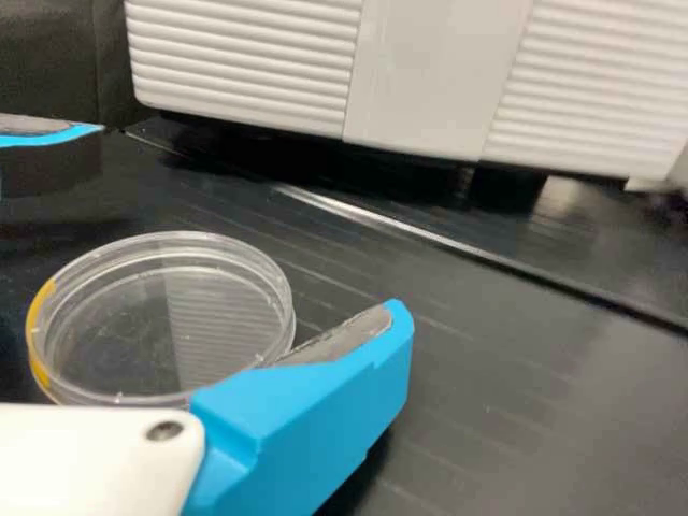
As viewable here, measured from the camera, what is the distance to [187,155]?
0.839 feet

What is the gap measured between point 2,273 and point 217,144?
0.127 meters

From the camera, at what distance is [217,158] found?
0.257 metres

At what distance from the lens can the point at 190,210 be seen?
0.222 metres

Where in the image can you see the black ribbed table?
[484,355]

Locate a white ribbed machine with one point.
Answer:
[269,63]

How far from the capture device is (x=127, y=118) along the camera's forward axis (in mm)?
288

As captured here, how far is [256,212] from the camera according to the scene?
0.227 meters

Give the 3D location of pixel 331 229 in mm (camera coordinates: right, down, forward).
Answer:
(-6, -13, 224)

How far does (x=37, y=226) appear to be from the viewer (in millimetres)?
198

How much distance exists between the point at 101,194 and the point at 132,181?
0.016 m

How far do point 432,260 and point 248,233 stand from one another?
0.086 metres

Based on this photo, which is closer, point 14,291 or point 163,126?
point 14,291

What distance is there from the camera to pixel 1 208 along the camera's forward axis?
0.671 feet

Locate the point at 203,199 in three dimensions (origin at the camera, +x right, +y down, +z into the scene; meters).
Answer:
(-0.069, -0.028, 0.230)

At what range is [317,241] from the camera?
21.7 cm

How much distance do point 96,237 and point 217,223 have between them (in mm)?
50
